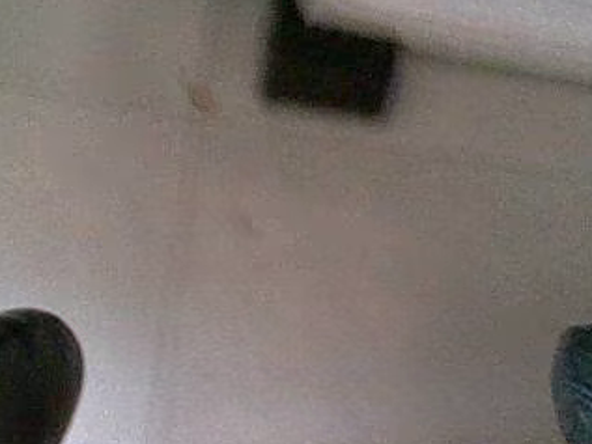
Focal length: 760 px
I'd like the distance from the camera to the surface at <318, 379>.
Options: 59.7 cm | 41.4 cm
59.7 cm
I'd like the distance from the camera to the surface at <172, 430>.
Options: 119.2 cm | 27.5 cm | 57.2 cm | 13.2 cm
57.2 cm
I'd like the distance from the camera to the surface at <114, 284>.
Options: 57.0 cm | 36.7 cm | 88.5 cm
57.0 cm
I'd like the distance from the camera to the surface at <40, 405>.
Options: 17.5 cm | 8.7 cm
8.7 cm
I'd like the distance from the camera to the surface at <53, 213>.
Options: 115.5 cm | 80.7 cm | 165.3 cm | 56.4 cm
56.4 cm
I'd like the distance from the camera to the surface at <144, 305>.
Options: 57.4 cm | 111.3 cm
57.4 cm
